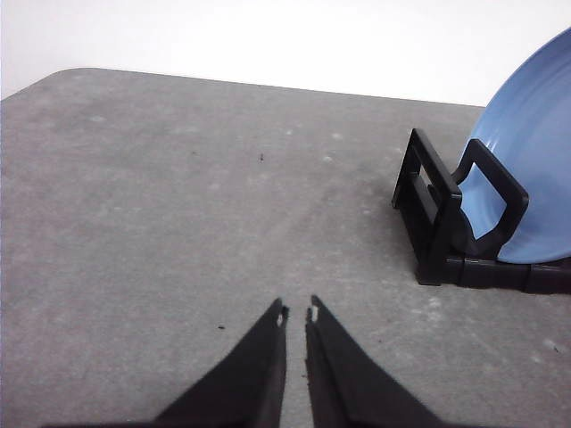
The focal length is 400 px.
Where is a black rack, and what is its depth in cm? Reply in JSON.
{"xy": [451, 256], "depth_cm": 30.9}
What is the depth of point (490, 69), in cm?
67.8
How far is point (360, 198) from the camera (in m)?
0.412
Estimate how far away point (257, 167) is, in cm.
44.7
